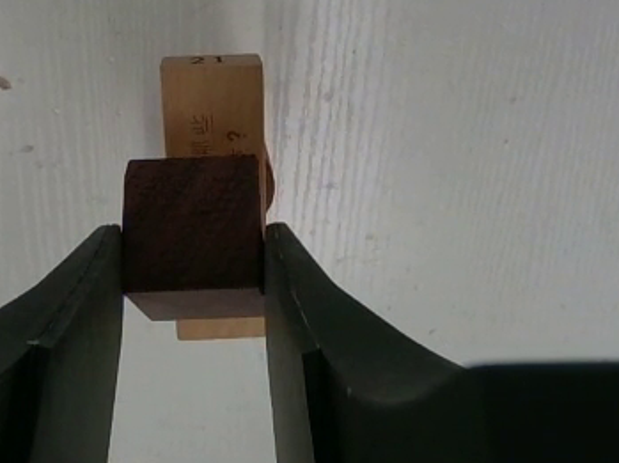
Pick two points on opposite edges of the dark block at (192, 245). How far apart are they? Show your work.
Real size ≈ 3.8 cm
Edges: (192, 158), (192, 318)
Size in the image = 318 - 158 = 160 px
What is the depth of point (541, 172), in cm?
25.5
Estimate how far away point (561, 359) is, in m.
0.282
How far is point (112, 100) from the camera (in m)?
0.241
